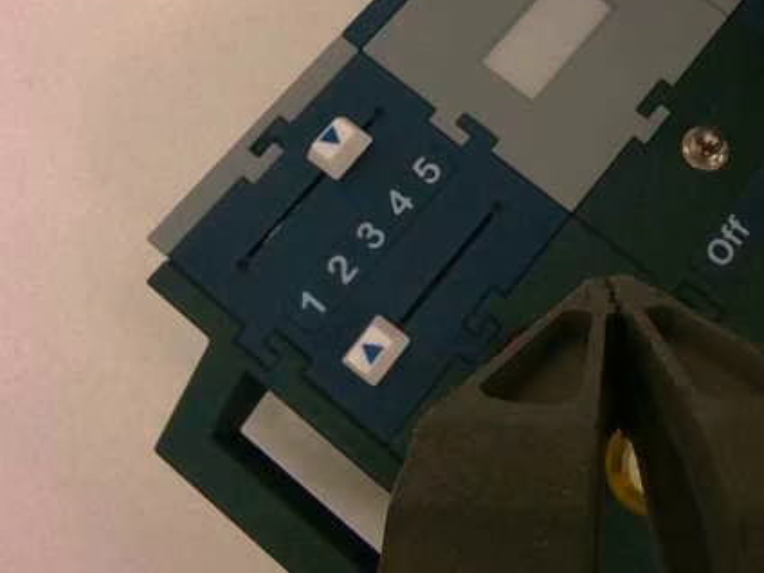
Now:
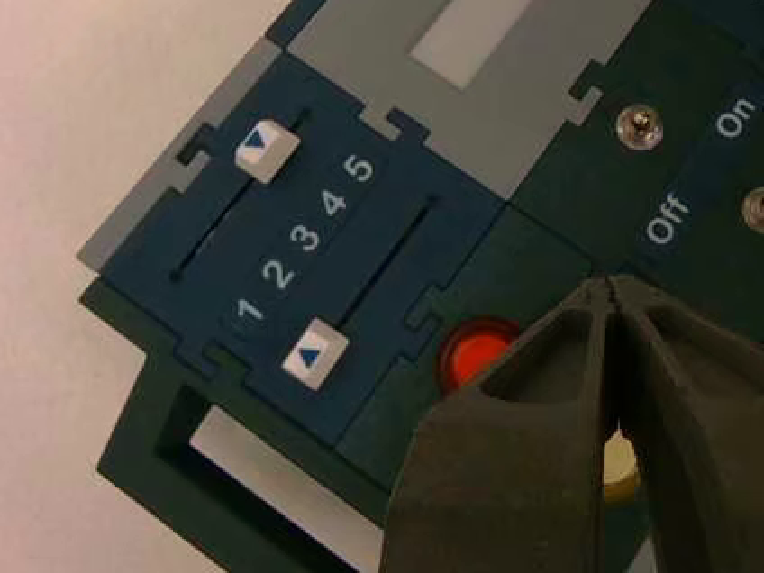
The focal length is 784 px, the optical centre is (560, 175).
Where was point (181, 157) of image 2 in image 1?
[254, 148]
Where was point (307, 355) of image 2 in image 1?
[370, 351]
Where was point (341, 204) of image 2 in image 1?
[408, 204]
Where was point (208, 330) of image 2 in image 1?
[271, 320]
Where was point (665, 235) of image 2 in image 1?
[725, 256]
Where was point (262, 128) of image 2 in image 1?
[337, 125]
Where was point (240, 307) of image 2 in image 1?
[304, 299]
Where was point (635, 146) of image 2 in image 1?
[699, 166]
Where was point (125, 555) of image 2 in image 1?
[161, 539]
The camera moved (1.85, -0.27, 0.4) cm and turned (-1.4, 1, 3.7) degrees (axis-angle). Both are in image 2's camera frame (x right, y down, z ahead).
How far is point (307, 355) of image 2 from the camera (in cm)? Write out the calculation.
Same point in image 1: (370, 351)
Lens distortion: small
Corrected for the turn = (370, 351) rotated by (1.4, -1, -3.7) degrees = (368, 344)
Disparity in x = 368 - 307 = 61 px
Pixels from centre = 368 - 560 = -192 px
Depth = (focal length × move right - pixels from centre × move ahead) / disparity = (784 × 1.85 - (-192) × 0.4) / 61 = (1450.4 - (-76.8)) / 61 = 1527.2 / 61 = 25.0 cm
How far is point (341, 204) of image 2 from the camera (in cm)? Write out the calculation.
Same point in image 1: (408, 204)
Lens distortion: small
Corrected for the turn = (408, 204) rotated by (1.4, -1, -3.7) degrees = (395, 195)
Disparity in x = 395 - 341 = 54 px
Pixels from centre = 395 - 560 = -165 px
Depth = (focal length × move right - pixels from centre × move ahead) / disparity = (784 × 1.85 - (-165) × 0.4) / 54 = (1450.4 - (-66)) / 54 = 1516.4 / 54 = 28.1 cm
